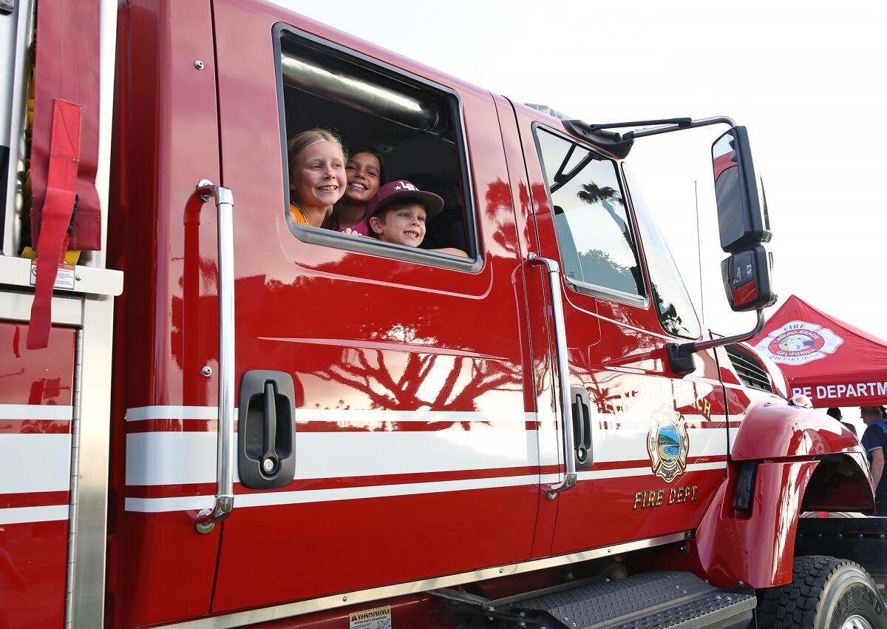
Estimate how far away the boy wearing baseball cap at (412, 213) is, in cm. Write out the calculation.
Endpoints: (369, 234), (467, 254)
True size ≈ 34.6 cm
Size in pixels = sqrt((467 - 369)^2 + (254 - 234)^2) = 100 px
Focal length ≈ 770 px
Depth = focal length * true size / size in pixels = 770 * 34.6 / 100 = 266.4 cm
